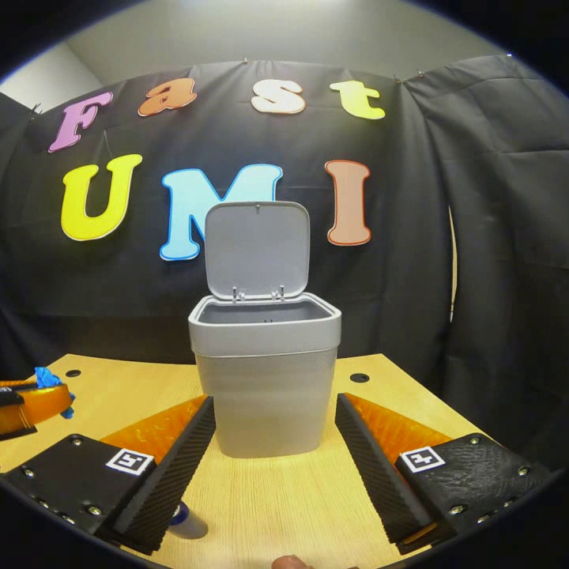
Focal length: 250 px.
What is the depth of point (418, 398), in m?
0.492
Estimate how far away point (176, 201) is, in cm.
61.1
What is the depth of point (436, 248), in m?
0.696
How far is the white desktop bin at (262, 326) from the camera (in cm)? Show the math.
True size ≈ 18.6 cm
Edges: (189, 329), (340, 329)
Apparent size = 340 - 189 = 151 px
Depth = focal length · true size / apparent size = 250 · 18.6 / 151 = 30.8 cm
